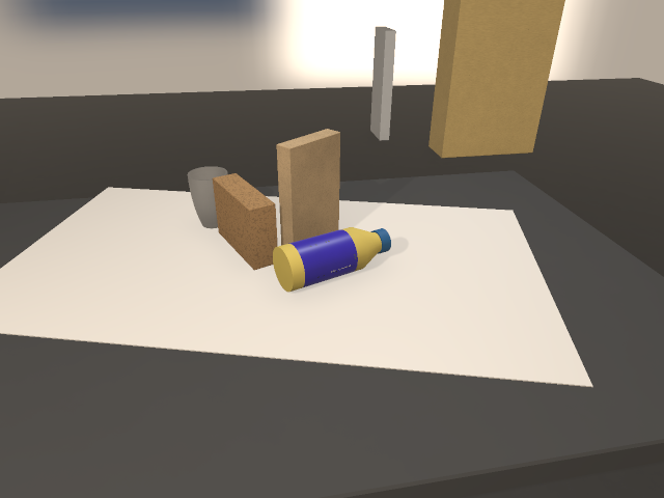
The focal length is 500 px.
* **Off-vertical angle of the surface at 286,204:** 0°
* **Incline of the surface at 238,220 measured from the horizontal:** 90°
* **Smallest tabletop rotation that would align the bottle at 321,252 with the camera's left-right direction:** 31°
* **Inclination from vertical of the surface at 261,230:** 0°
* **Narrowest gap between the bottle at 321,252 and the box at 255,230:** 2.8 cm
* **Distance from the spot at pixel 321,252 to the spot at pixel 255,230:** 8.7 cm
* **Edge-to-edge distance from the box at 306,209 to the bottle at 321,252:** 1.7 cm
